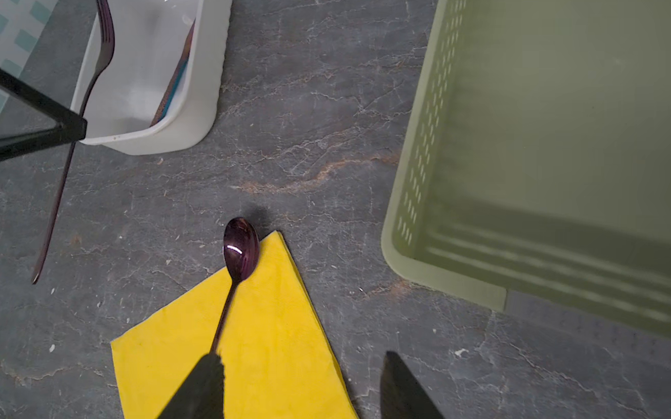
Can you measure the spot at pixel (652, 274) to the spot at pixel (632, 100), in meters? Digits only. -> 0.112
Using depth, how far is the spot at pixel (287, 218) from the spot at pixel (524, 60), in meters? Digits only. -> 0.231
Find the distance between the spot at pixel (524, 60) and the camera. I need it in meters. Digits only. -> 0.284
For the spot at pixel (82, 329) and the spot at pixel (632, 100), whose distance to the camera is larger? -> spot at pixel (82, 329)
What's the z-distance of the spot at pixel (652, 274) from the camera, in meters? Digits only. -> 0.236
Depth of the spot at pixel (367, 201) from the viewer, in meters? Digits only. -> 0.299
